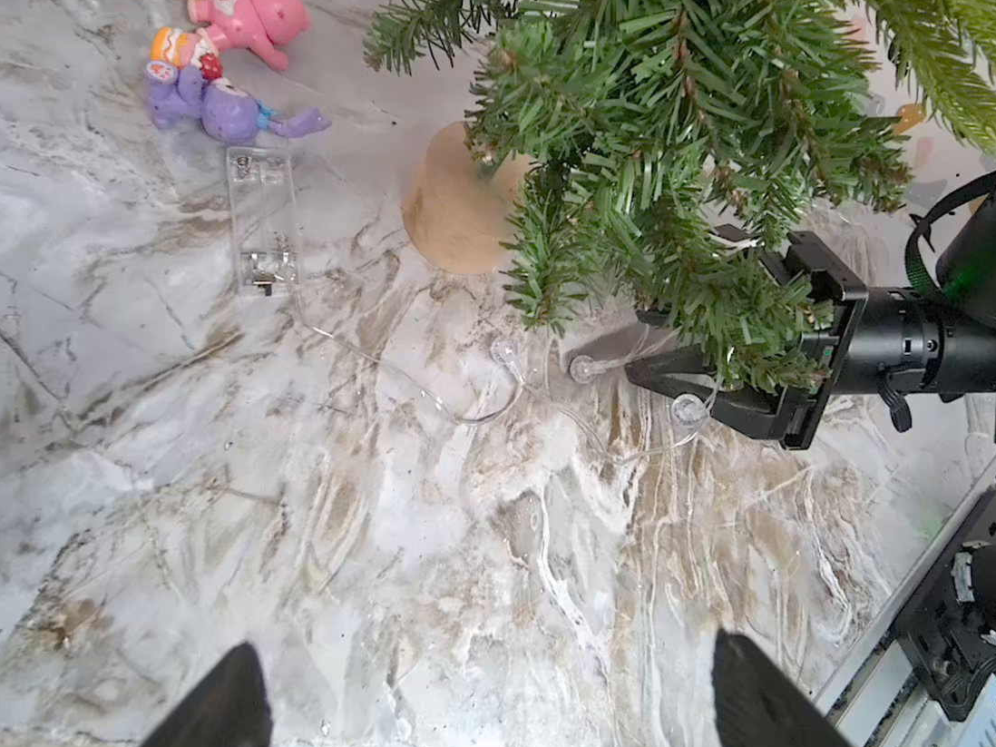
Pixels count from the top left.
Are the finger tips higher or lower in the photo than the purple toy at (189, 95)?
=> lower
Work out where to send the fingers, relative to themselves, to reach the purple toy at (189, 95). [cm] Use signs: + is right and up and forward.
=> [-16.1, +4.4, +27.4]
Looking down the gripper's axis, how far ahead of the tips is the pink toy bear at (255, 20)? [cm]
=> 33.7
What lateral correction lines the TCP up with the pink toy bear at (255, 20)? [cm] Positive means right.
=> -14.3
